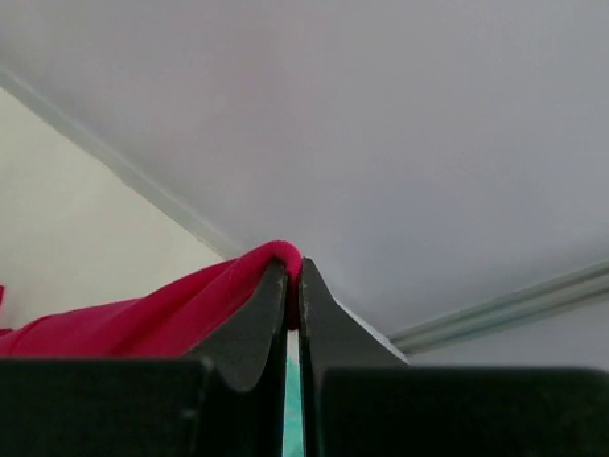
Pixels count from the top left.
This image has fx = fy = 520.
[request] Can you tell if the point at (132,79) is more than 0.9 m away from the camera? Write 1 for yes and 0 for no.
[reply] 0
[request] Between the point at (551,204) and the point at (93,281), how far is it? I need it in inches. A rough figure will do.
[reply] I'd say 21 in.
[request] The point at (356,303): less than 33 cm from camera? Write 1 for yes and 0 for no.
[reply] 0
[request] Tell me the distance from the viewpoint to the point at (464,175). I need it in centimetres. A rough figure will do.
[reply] That's 57 cm.
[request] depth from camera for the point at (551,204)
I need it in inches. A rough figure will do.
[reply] It's roughly 22 in from the lens.
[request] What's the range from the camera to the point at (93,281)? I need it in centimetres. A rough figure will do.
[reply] 62 cm, roughly.
